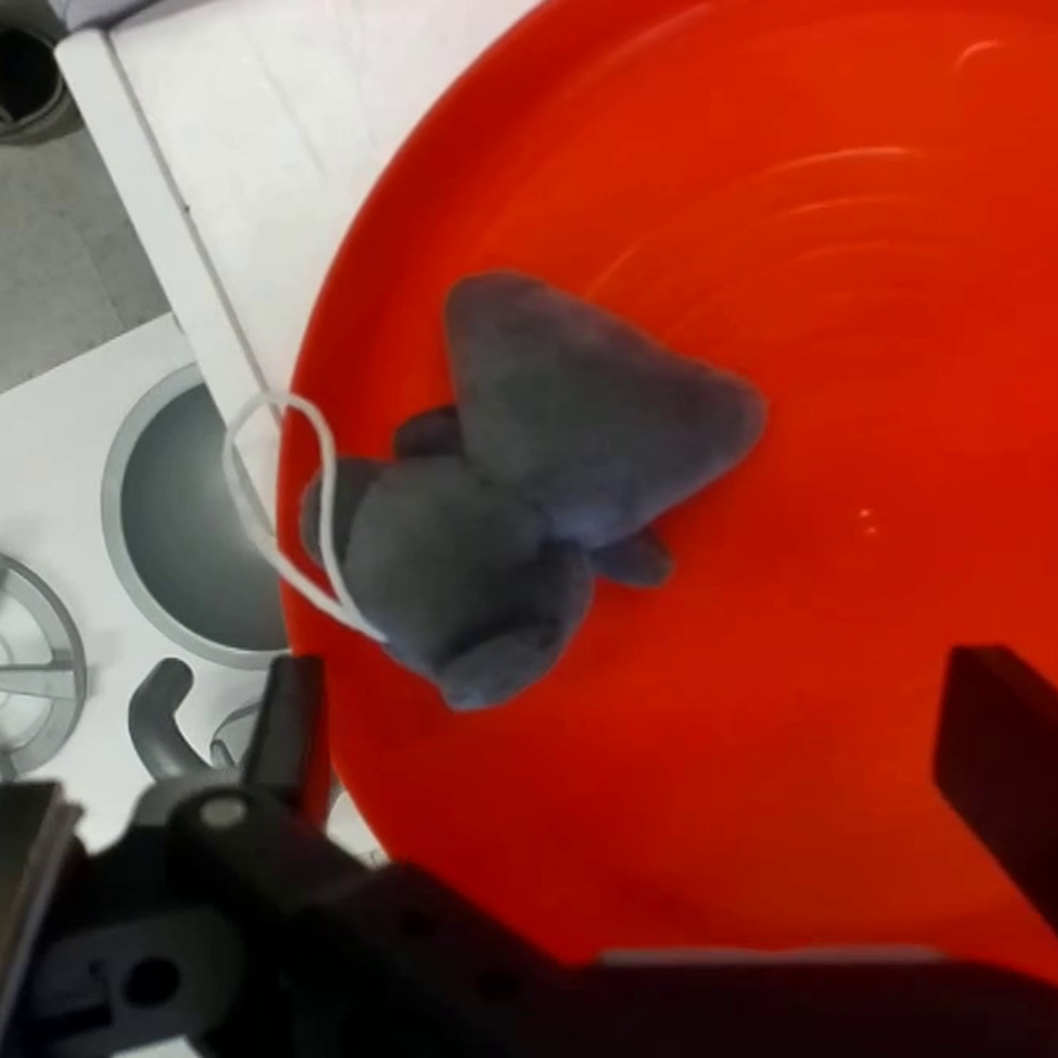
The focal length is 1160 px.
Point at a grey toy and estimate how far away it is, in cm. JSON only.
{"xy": [590, 425], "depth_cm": 16.7}
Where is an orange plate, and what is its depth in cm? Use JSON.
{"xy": [1041, 227], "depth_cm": 17.5}
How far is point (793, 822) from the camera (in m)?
0.197
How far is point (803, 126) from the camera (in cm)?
17.9
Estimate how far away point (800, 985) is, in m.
0.094
